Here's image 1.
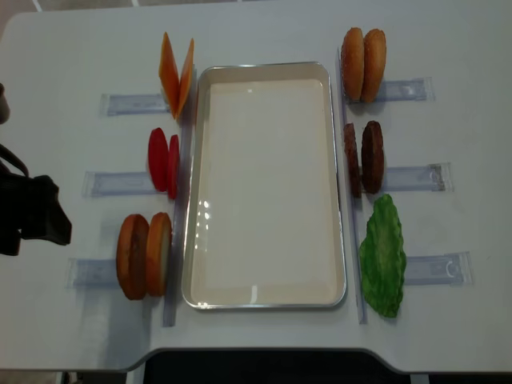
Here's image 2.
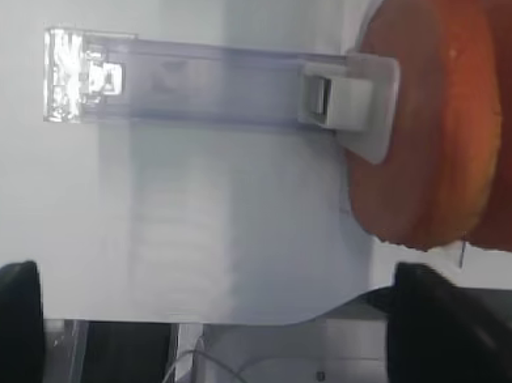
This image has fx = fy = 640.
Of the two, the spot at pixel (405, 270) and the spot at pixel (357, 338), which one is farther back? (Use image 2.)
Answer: The spot at pixel (357, 338).
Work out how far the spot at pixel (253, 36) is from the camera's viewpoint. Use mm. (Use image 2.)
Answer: 268mm.
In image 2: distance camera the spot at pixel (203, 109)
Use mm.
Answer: 274mm.
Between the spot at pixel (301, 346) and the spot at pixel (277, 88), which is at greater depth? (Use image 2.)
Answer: The spot at pixel (301, 346).
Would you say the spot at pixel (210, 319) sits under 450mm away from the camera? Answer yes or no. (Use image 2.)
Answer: Yes.
